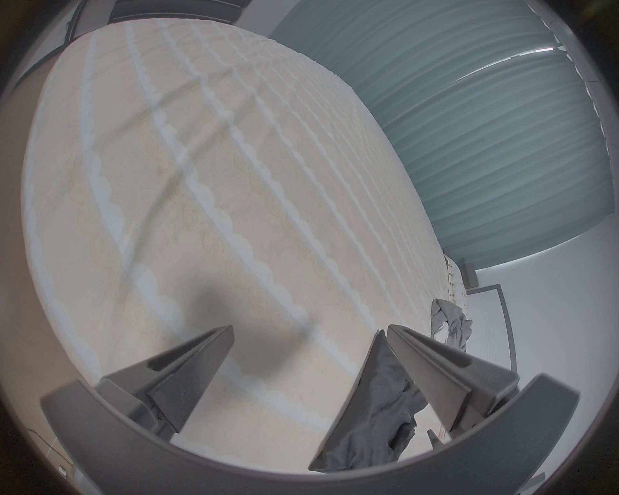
Measured from the camera, point x=234, y=344 is 112mm away.
Between point x=198, y=310 and point x=322, y=395, the lens is nearest to point x=198, y=310.
From the viewpoint of this photo, point x=250, y=98 is 192mm away.
In this image, the depth of point x=175, y=225 is roughly 107mm.
